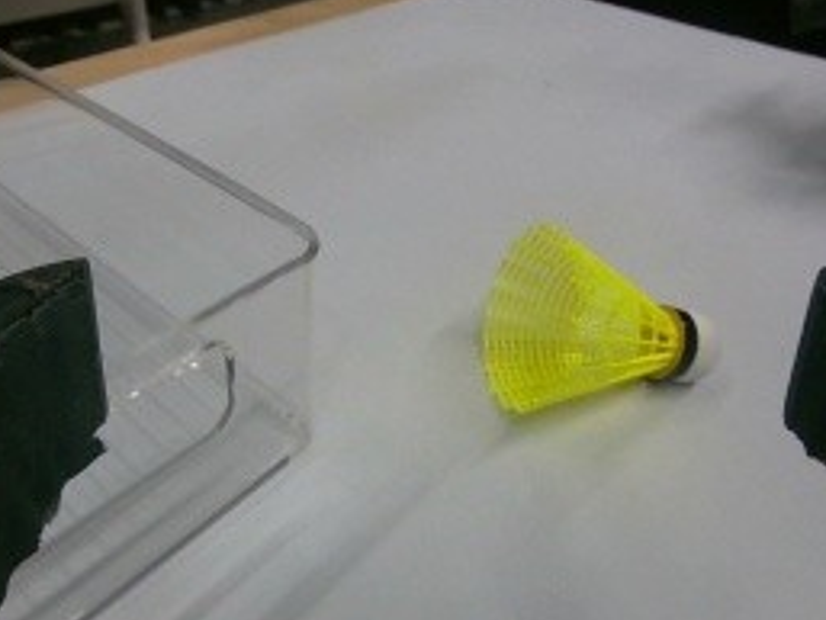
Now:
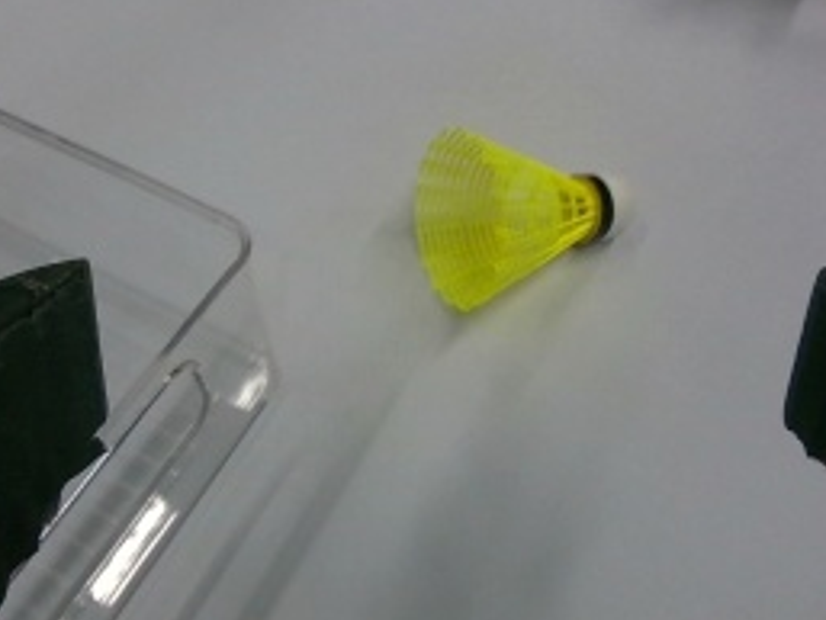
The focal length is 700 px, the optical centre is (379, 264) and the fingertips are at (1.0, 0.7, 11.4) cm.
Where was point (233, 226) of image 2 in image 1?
[303, 231]
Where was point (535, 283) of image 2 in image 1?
[603, 409]
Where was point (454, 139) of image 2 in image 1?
[538, 242]
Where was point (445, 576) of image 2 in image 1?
out of view
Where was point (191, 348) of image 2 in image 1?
[228, 332]
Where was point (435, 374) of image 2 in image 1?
[477, 474]
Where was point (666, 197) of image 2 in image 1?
[755, 355]
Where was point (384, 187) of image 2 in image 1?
[455, 295]
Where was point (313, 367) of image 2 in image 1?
[347, 440]
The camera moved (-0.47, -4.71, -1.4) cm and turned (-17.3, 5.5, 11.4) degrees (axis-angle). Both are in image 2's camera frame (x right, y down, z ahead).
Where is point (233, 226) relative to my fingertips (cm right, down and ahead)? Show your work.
In image 1: (303, 231)
Lens distortion: small
Without the rotation = (303, 231) rotated by (17.3, -5.5, -11.4) degrees = (200, 33)
Parallax in y = 33 − 226 = -193 px
Pixels from centre = 33 − 264 = -231 px
Depth = (focal length × move down − pixels from centre × move ahead) / parallax = (700 × (-4.71) − (-231) × (-1.4)) / (-193) = (-3297 − 323.4) / (-193) = -3620.4 / (-193) = 18.8 cm
Right of the camera = (x − centre x) × depth / focal length = (233 − 379) × 18.8 / 700 = -3.9 cm
Down from the camera = (y − centre y) × depth / focal length = (226 − 264) × 18.8 / 700 = -1.0 cm
From the fingertips = (right, down, depth) − fingertips = (-3.9, -1.0, 18.8) − (1.0, 0.7, 11.4) = (-4.9, -1.7, 7.4) cm
Would closing now pinch that exact spot? no
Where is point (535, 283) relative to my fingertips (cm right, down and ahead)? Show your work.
In image 1: (603, 409)
Lens distortion: small
Without the rotation = (603, 409) rotated by (17.3, -5.5, -11.4) degrees = (532, 157)
Parallax in y = 157 − 283 = -126 px
Pixels from centre = 157 − 264 = -107 px
Depth = (focal length × move down − pixels from centre × move ahead) / parallax = (700 × (-4.71) − (-107) × (-1.4)) / (-126) = (-3297 − 149.8) / (-126) = -3446.8 / (-126) = 27.4 cm
Right of the camera = (x − centre x) × depth / focal length = (535 − 379) × 27.4 / 700 = 6.1 cm
Down from the camera = (y − centre y) × depth / focal length = (283 − 264) × 27.4 / 700 = 0.7 cm
From the fingertips = (right, down, depth) − fingertips = (6.1, 0.7, 27.4) − (1.0, 0.7, 11.4) = (5.1, 0.0, 16.0) cm
Would closing now pinch that exact spot? no
